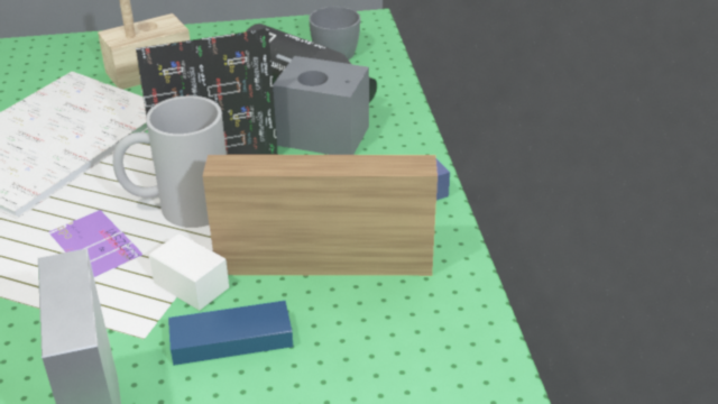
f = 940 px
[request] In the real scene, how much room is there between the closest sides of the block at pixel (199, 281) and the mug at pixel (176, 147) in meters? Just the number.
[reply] 0.049
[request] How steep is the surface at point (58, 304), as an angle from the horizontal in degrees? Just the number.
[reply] 0
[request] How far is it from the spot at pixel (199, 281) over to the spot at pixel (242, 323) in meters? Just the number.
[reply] 0.055
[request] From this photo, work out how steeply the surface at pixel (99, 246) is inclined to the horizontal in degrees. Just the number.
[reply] 0
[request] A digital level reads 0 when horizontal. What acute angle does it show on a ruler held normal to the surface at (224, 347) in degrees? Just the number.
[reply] 1
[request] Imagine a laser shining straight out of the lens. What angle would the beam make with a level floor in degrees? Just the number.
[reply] 37
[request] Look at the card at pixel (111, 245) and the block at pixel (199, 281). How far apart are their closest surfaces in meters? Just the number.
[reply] 0.038
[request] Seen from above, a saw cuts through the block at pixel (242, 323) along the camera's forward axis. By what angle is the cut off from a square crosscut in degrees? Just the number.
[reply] 12
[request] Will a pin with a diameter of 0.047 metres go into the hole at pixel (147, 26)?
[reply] No.
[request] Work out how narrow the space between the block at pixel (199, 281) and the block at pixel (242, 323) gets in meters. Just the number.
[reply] 0.021
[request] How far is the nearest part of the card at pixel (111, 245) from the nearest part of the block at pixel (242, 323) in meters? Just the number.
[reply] 0.103
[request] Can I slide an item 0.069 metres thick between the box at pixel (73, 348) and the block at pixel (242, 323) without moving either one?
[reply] No.
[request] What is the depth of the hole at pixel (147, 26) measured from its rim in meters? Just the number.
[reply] 0.009
